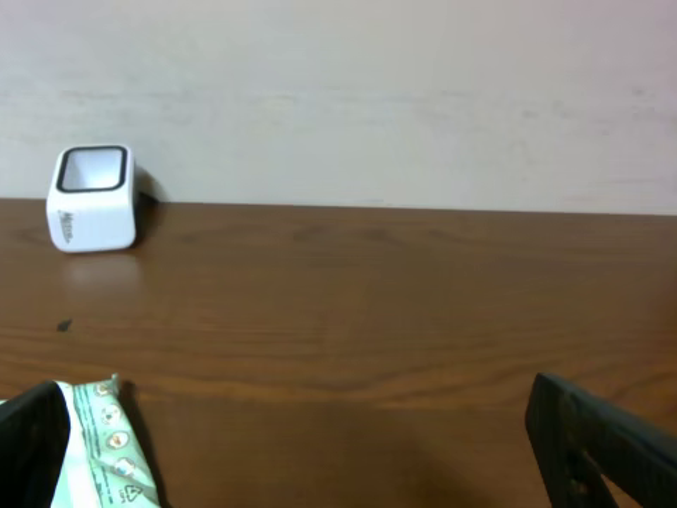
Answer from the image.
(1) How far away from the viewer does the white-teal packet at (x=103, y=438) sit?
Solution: approx. 248 millimetres
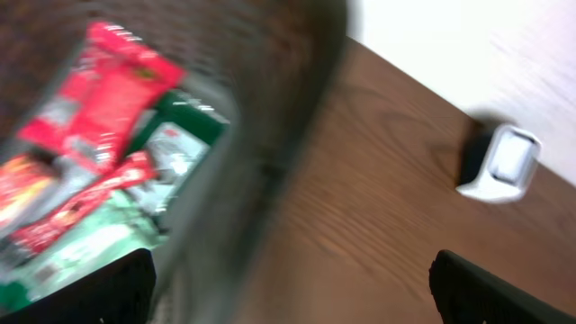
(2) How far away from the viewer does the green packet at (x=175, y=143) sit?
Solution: approx. 378 millimetres
